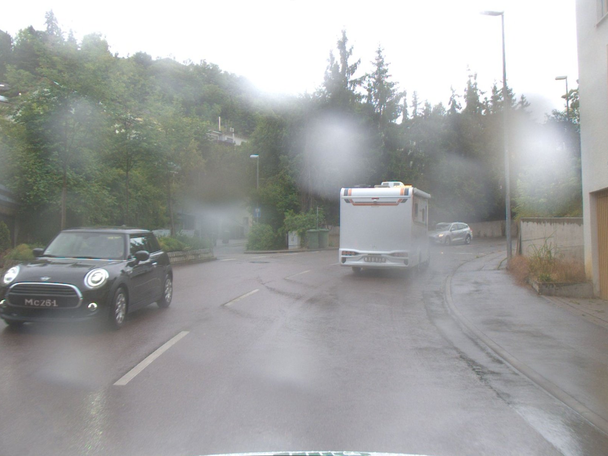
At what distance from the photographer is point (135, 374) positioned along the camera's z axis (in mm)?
6319

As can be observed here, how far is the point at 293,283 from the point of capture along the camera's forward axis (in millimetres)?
16072

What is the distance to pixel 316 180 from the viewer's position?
38.1 metres

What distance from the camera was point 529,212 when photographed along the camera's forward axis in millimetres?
19839

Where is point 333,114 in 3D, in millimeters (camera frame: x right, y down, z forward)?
(1927, -7180, 40754)

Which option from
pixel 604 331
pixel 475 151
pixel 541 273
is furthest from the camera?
pixel 475 151

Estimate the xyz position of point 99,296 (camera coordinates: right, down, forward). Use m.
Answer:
(-2.77, 0.89, 8.27)

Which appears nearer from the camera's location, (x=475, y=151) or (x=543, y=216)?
(x=543, y=216)

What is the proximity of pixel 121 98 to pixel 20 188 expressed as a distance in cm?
1507

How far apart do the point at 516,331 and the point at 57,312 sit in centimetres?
657

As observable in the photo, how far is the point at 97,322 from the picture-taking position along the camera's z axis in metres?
8.33

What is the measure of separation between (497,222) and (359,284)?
38.6 metres

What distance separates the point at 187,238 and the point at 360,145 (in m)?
20.7

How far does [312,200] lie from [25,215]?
54.8ft

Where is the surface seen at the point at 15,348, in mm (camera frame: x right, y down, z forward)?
(-3630, 1446, 7643)

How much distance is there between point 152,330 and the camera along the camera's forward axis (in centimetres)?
886

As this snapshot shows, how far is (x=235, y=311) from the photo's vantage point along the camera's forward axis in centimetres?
1098

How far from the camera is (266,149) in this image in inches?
2327

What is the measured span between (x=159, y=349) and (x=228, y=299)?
4.94 meters

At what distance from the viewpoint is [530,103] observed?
57248mm

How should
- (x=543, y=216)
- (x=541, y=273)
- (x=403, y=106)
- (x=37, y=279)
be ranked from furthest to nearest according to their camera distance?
(x=403, y=106) > (x=543, y=216) > (x=541, y=273) > (x=37, y=279)

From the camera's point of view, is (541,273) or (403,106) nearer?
(541,273)

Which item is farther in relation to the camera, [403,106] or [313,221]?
[403,106]
